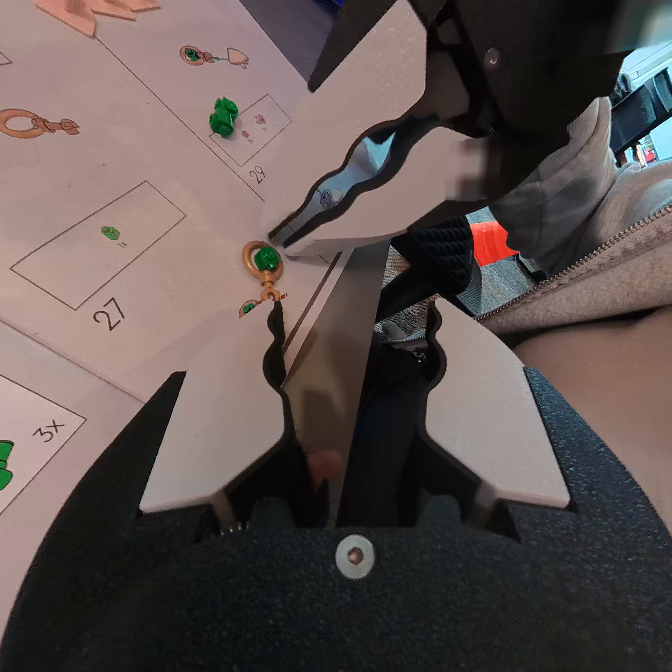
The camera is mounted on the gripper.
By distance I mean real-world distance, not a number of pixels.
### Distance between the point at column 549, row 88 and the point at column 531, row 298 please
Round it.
approx. 0.14 m

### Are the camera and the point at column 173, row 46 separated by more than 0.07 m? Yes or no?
yes

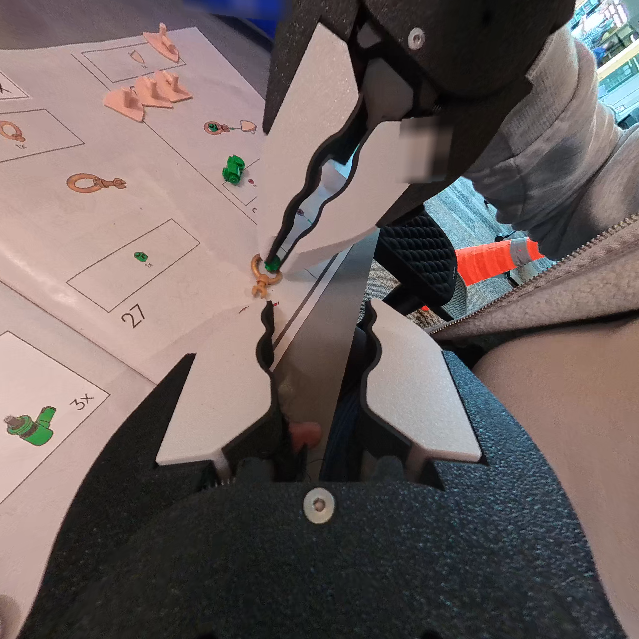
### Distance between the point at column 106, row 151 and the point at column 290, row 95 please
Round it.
approx. 0.09 m

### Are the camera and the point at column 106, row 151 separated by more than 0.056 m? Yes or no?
yes

